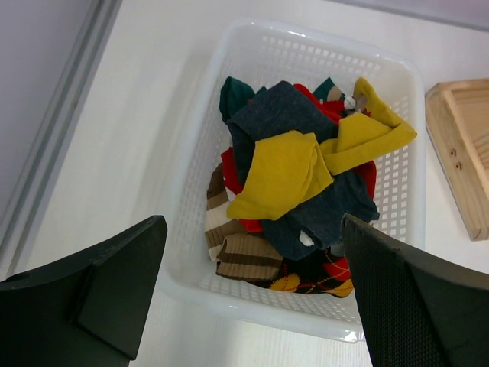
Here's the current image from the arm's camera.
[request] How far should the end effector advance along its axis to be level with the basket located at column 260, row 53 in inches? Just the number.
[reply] 12.2
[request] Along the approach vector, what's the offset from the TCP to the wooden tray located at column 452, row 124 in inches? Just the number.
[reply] 10.4
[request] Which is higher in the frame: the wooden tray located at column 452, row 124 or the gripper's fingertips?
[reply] the wooden tray located at column 452, row 124
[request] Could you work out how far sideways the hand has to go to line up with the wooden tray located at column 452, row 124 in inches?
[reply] right 11.5
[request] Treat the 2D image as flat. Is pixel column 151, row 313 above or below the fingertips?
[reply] below
